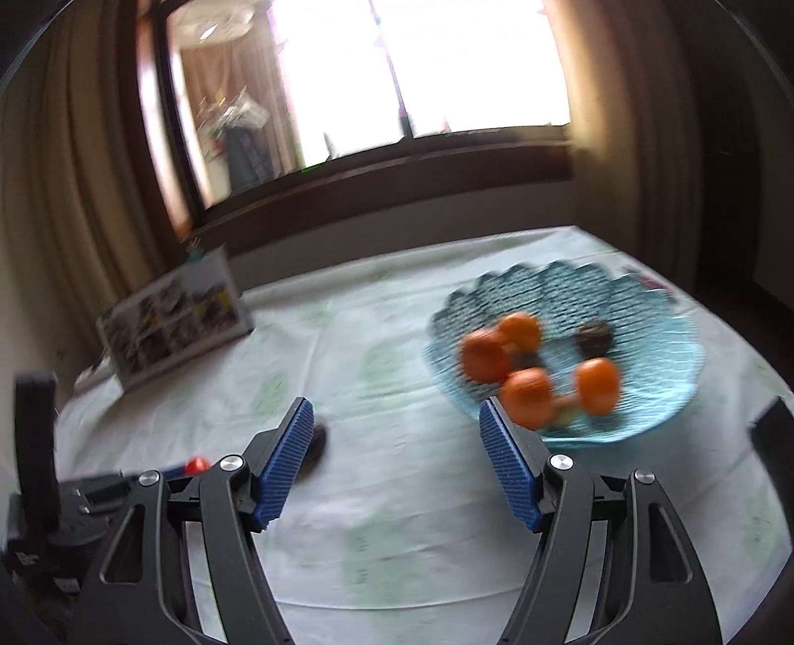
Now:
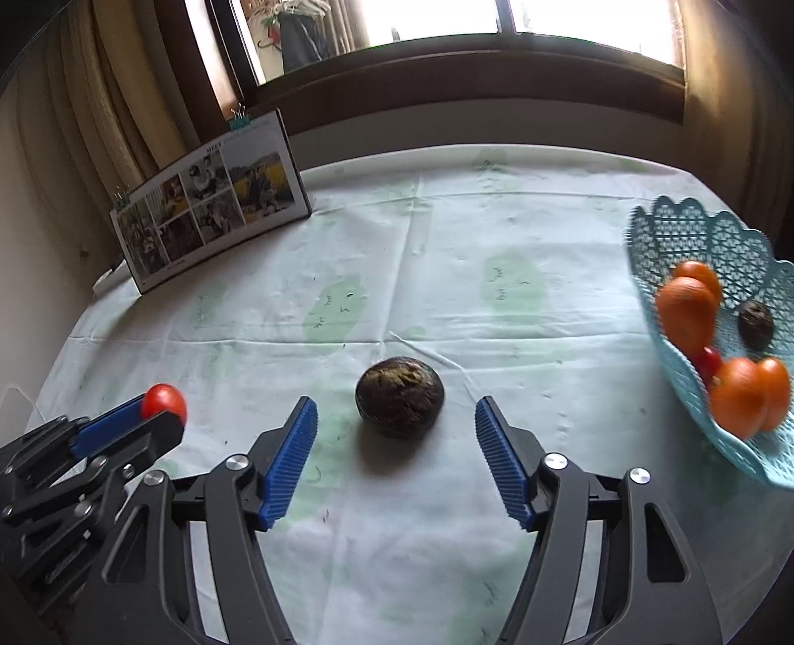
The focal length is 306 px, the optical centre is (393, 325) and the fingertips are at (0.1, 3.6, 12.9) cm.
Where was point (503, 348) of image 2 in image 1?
[369, 404]
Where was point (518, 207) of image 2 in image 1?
[398, 306]
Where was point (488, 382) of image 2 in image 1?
[357, 425]
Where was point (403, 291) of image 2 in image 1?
[311, 379]
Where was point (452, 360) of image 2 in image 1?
[337, 416]
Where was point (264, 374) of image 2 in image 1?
[226, 439]
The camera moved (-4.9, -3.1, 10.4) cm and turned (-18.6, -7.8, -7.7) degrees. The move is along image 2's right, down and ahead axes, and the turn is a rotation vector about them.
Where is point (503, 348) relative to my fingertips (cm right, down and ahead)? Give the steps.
Same point in image 1: (369, 404)
Lens distortion: too large to triangulate
Depth ≈ 16.0 cm
Right of the camera ≈ 6.1 cm
Down from the camera ≈ 1.2 cm
From the fingertips = (right, down, depth) - fingertips = (6.1, 1.2, 16.0) - (0.1, 3.6, 12.9) = (6.0, -2.4, 3.1) cm
Between the fingers? no
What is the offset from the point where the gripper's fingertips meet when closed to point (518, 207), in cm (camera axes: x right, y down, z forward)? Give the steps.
Same point in image 1: (398, 306)
Lens distortion: too large to triangulate
Depth ≈ 25.5 cm
Right of the camera ≈ 11.8 cm
Down from the camera ≈ -11.2 cm
From the fingertips = (right, down, depth) - fingertips = (11.8, -11.2, 25.5) - (0.1, 3.6, 12.9) = (11.7, -14.8, 12.6) cm
Between the fingers? no
